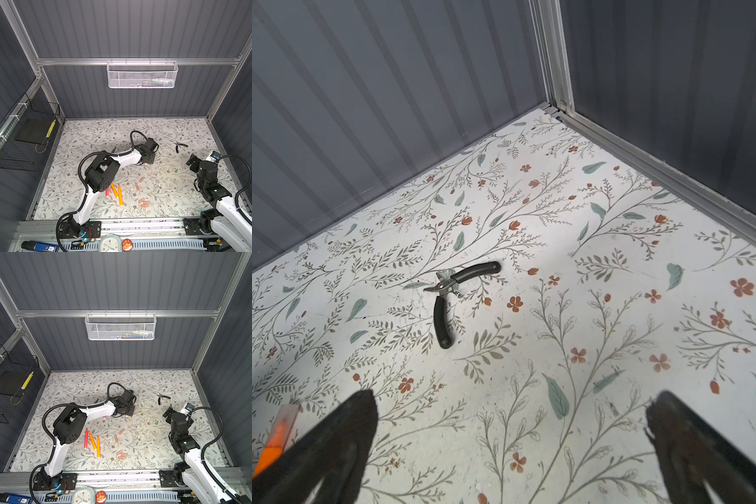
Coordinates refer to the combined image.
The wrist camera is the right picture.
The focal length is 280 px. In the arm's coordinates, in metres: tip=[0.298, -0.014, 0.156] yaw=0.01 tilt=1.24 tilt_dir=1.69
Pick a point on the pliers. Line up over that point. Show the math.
Pliers: at (441, 318)
Going straight down, the gripper lands at: (573, 470)
Error right in the image ≈ -0.117 m
Error up in the image ≈ 0.124 m
Image right, in the arm's axes = (cos(yaw), sin(yaw)) = (cos(0.01), sin(0.01)) = (1.000, 0.010)
Image up, in the arm's axes = (-sin(yaw), cos(yaw)) = (-0.010, 1.000)
Move = error right · image right + error up · image up = -0.117 · (1.000, 0.010) + 0.124 · (-0.010, 1.000) = (-0.118, 0.123) m
Target = tip + move = (0.298, -0.014) + (-0.118, 0.123) = (0.180, 0.109) m
Length of the move = √((-0.118)² + 0.123²) = 0.170 m
Already lined up (within 0.02 m)? 0.170 ≥ 0.02, so no
